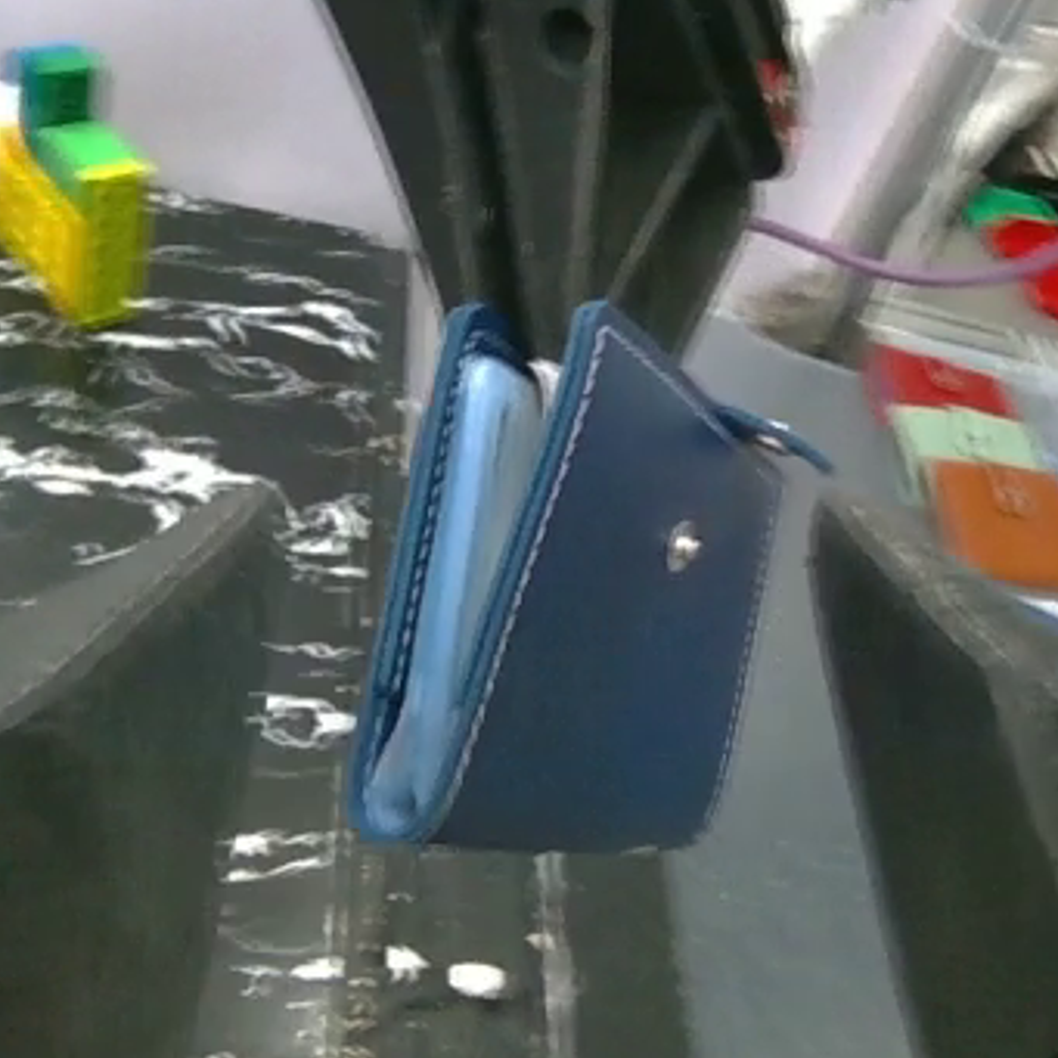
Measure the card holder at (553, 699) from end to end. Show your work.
Actual size ~ 7.4 cm
Opposite edges: (521, 848), (648, 342)
Size in pixels = sqrt((648 - 521)**2 + (848 - 342)**2) = 522 px
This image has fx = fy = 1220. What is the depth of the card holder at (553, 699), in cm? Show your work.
Distance from the camera = focal length * actual size / size in pixels = 1220 * 7.4 / 522 = 17.3 cm
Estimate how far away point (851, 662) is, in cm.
12.6
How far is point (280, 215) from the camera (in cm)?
79.7
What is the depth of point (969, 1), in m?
0.745
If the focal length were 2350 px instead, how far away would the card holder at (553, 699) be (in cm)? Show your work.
Distance from the camera = focal length * actual size / size in pixels = 2350 * 7.4 / 522 = 33.3 cm
